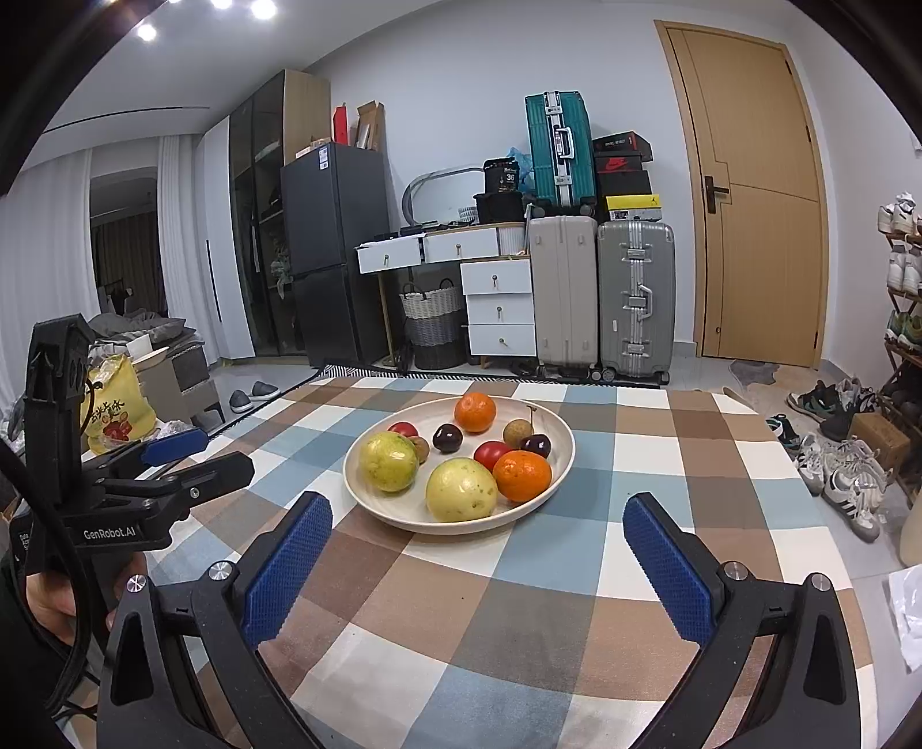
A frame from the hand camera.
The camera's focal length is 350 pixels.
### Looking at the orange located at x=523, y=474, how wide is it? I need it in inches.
around 1.5 in

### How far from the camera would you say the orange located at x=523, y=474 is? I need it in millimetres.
around 235 mm

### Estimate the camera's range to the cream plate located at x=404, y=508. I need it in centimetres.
around 26.3 cm

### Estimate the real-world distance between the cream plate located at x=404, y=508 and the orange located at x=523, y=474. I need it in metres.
around 0.098 m

